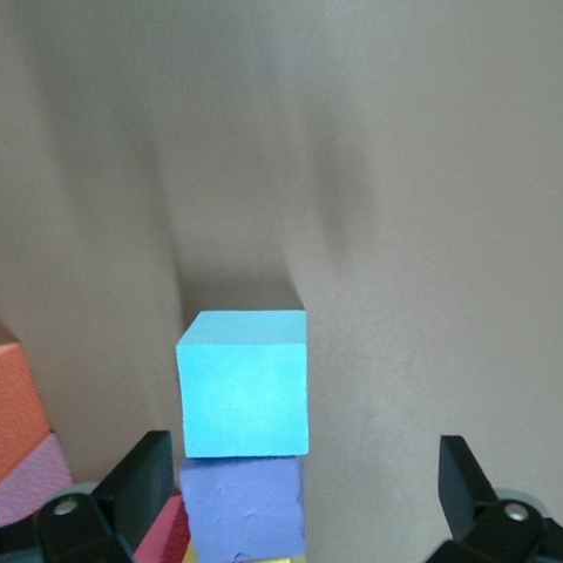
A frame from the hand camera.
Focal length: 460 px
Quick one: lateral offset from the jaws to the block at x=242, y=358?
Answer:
3.0 cm to the left
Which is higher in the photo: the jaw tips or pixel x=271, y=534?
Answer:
the jaw tips
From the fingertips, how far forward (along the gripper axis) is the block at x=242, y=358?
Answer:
3.3 cm
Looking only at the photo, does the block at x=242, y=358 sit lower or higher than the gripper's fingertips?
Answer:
higher
